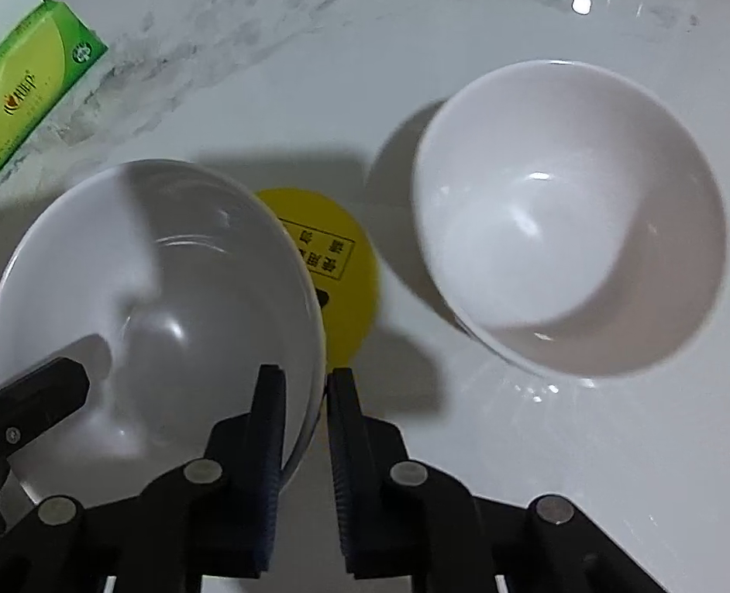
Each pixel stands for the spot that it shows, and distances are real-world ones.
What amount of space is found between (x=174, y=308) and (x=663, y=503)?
0.218m

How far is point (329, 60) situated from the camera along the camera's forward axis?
0.790ft

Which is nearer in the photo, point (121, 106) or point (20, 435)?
point (20, 435)

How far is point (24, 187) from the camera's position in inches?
9.93

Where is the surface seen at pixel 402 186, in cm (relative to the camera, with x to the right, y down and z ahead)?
(1.8, -5.0, 21.5)

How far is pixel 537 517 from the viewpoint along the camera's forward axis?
7.1cm

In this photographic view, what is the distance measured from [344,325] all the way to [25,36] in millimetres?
275

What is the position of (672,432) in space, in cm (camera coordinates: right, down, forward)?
(13.5, 6.1, 17.0)

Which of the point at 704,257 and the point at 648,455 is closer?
the point at 704,257

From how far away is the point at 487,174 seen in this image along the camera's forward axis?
0.192m

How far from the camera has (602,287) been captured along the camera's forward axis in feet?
0.625

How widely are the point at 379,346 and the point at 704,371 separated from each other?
151mm

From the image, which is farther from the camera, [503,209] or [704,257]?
[503,209]

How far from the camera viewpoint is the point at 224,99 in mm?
244

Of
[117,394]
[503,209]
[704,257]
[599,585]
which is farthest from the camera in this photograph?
[503,209]

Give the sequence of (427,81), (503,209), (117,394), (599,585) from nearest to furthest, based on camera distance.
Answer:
(599,585) → (117,394) → (503,209) → (427,81)

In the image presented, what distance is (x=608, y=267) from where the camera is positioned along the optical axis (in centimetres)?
19.3

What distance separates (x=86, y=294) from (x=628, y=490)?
228mm

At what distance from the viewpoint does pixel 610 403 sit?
178 millimetres

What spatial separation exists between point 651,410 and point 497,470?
72 mm

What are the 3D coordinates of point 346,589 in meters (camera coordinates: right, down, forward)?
(-0.004, 0.122, 0.172)

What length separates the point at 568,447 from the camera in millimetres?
176

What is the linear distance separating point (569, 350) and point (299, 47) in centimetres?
21.4
